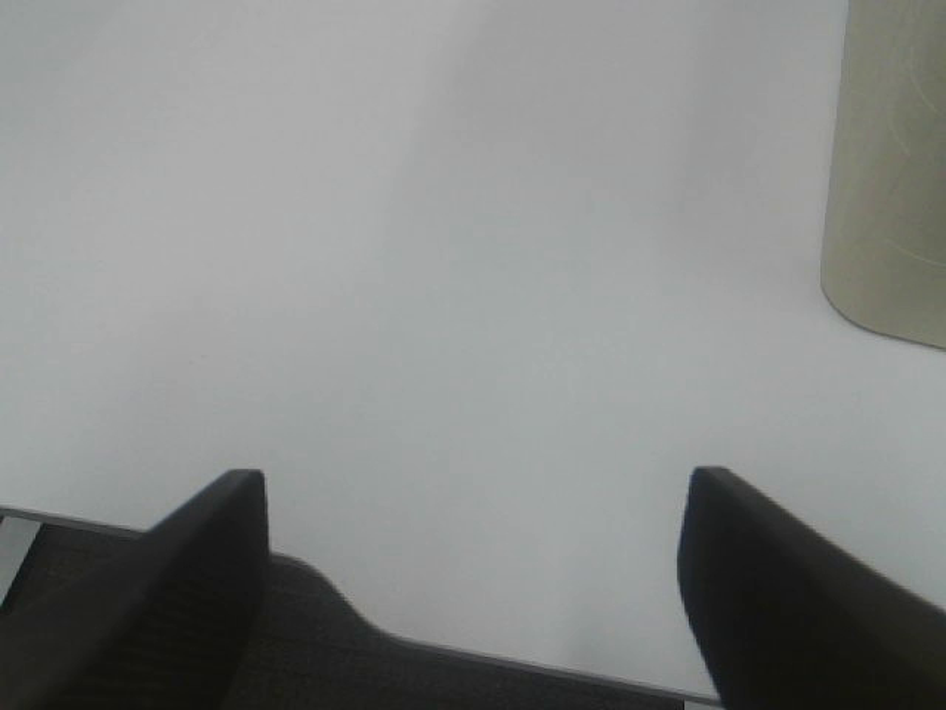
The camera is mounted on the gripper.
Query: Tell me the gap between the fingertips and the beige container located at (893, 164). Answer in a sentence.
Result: From the fingertips, the distance to the beige container located at (893, 164) comes to 292 millimetres.
